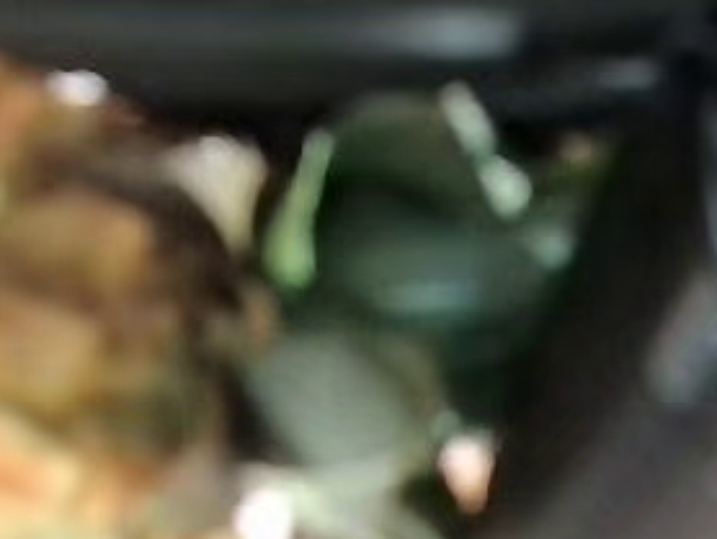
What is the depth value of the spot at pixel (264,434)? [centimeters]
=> 9.4 cm
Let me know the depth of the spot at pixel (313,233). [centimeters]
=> 8.5 cm
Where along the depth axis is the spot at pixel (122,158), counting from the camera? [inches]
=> 3.6 in
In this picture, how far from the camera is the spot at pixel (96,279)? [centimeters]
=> 8.9 cm
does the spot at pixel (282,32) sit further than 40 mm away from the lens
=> yep
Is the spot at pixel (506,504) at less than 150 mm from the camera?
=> yep
